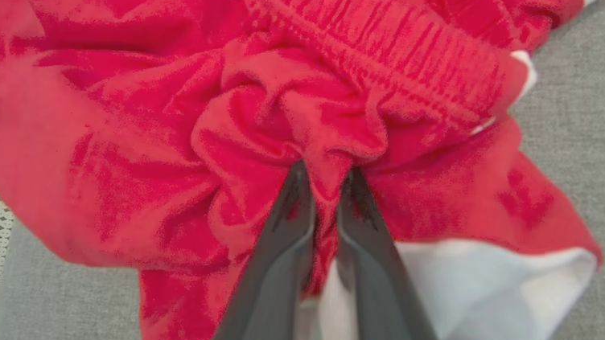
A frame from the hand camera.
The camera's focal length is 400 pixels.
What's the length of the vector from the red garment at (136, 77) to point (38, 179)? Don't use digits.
two inches
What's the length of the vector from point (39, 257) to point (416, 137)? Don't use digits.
six inches
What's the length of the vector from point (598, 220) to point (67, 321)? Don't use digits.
seven inches
